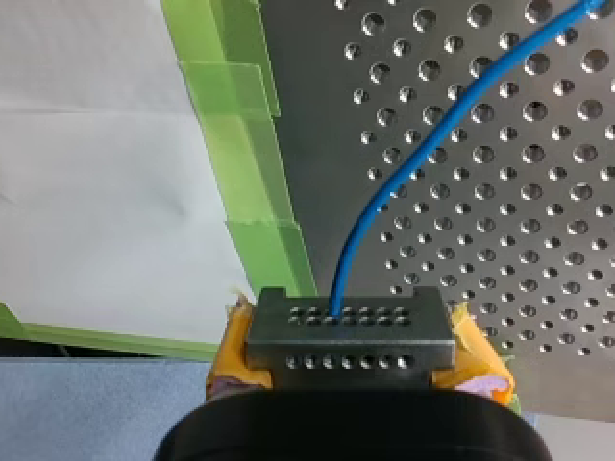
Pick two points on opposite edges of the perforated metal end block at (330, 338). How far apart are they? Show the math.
Actual span ≈ 3.8 cm
Endpoints: (248, 338), (452, 338)
Span in pixels = 452 − 248 = 204 px
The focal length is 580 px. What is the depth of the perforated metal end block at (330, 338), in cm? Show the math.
Depth = focal length × actual span ÷ span in pixels = 580 × 3.8 ÷ 204 = 10.8 cm
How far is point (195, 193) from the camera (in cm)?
32.0
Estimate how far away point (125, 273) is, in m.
0.397
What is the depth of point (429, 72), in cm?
23.6
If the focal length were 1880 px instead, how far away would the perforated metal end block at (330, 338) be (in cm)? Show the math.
Depth = focal length × actual span ÷ span in pixels = 1880 × 3.8 ÷ 204 = 35.0 cm
